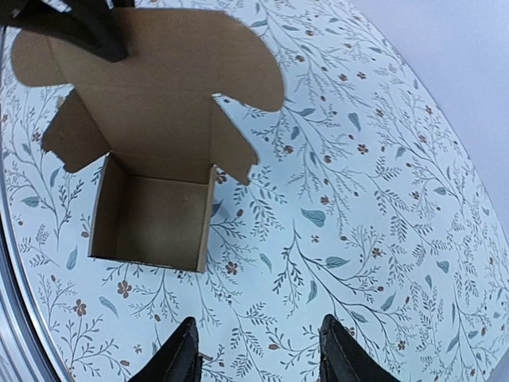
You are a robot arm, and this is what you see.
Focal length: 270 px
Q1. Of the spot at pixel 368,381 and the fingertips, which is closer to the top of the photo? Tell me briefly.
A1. The fingertips are closer to the top edge than the spot at pixel 368,381.

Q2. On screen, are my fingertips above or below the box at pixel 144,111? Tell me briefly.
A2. The fingertips appear below the box at pixel 144,111 in the shot.

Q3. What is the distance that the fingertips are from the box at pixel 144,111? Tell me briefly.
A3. Distance is 16.2 cm.

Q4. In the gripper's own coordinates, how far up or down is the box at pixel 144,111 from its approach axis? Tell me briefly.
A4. Move 6.3 cm up.

